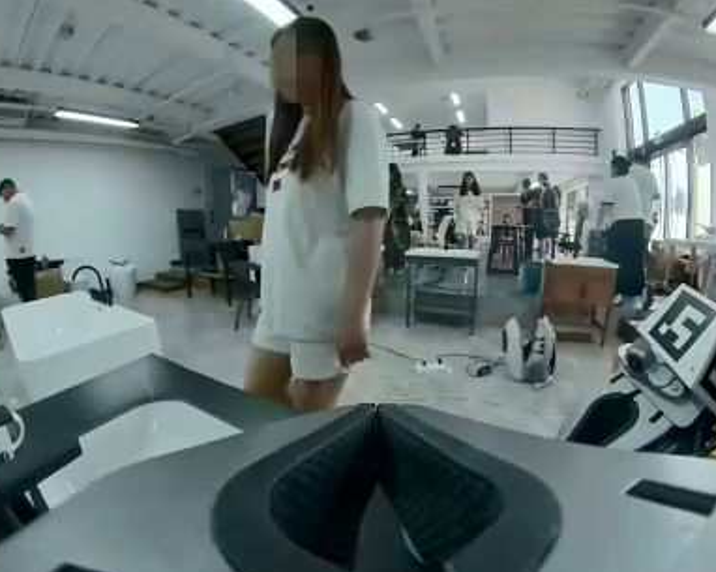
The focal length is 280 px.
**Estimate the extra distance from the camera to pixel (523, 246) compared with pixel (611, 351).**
1.54 m

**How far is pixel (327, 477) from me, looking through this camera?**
0.08 m

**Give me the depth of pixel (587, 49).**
1.72 m

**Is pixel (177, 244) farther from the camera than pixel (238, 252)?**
yes

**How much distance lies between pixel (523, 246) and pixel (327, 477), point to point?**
4.15 m

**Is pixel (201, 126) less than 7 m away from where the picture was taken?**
yes

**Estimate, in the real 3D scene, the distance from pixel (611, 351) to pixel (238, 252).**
4.41 m

